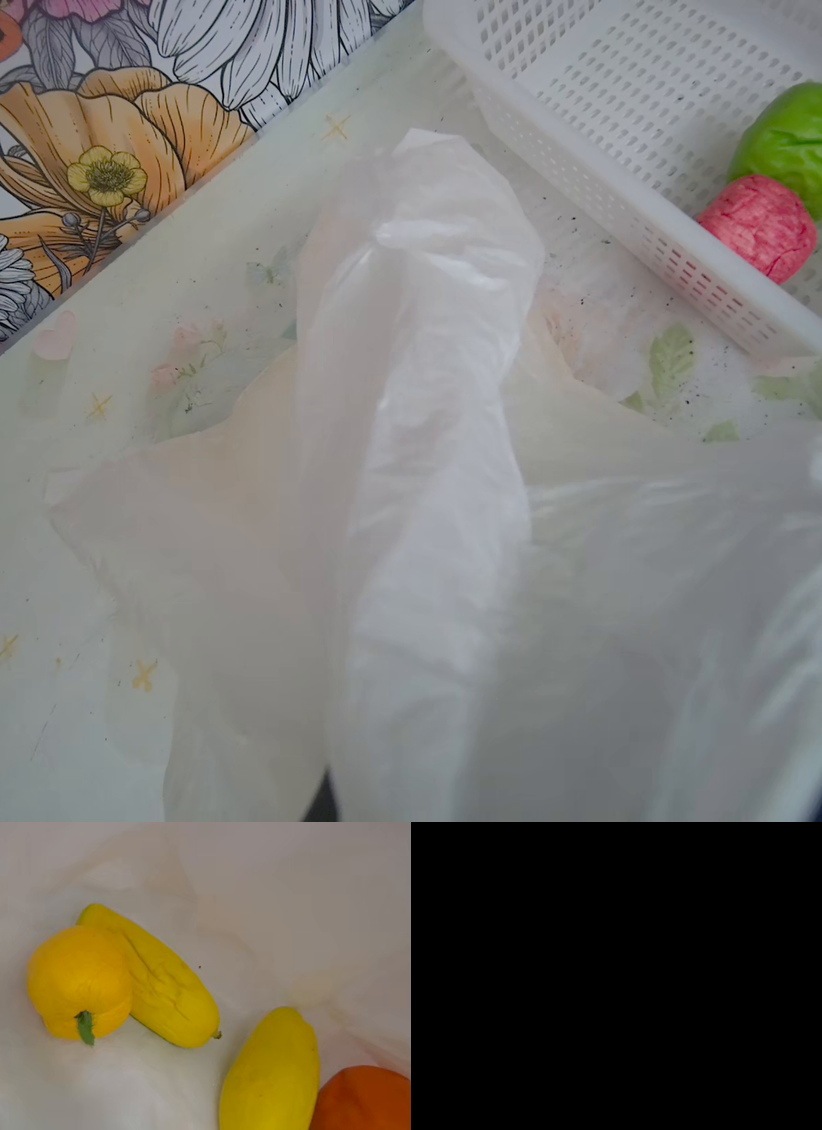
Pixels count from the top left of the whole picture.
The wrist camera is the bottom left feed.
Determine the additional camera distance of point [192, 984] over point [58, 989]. 7.0 cm.
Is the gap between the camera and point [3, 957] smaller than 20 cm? No.
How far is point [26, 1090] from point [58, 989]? 5.7 cm.
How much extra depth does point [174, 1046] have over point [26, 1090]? 9.0 cm.
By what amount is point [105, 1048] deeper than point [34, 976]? 4.0 cm.
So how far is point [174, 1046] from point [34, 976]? 11.8 cm.
